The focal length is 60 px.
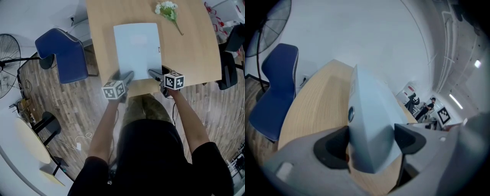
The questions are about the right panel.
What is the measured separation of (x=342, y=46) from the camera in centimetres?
51.3

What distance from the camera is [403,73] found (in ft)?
3.696

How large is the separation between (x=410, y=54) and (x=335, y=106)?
1.464 metres

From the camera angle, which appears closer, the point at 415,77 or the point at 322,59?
the point at 322,59

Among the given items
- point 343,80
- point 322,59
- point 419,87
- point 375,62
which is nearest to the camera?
point 343,80

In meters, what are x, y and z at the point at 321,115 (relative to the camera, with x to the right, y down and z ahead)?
(-0.133, 0.051, 0.131)

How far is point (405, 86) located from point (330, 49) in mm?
1811

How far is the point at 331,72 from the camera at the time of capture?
332 mm

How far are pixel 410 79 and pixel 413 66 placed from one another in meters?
0.364

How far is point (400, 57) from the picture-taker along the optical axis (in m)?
0.845

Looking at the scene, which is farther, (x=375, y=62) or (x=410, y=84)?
(x=410, y=84)

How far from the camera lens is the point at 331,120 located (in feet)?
0.464

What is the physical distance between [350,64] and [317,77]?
1.973 feet

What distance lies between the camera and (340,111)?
182 millimetres

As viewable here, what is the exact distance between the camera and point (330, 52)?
50.7cm

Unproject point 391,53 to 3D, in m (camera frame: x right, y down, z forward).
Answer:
(0.346, -0.692, 0.766)

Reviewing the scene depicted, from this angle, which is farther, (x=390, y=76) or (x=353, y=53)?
(x=390, y=76)

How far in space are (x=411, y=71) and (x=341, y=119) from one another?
1.672m

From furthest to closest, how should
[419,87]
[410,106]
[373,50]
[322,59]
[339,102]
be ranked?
[419,87] > [410,106] > [373,50] > [322,59] > [339,102]

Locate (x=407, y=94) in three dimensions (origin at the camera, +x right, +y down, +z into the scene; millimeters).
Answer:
(1055, -83, 1448)

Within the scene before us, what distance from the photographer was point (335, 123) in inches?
5.70

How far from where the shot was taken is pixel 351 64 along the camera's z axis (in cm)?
71.0

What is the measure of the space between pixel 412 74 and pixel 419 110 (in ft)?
6.873
